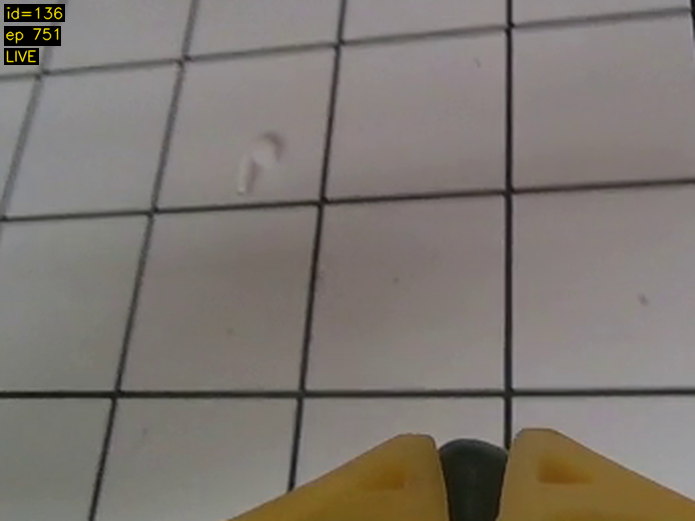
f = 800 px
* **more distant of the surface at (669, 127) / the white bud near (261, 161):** the white bud near (261, 161)
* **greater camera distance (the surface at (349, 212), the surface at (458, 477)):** the surface at (349, 212)
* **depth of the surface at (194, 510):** 392 mm
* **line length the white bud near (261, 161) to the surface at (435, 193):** 103 mm
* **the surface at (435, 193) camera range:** 405 mm
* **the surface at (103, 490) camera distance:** 411 mm
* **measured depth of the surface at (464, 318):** 378 mm
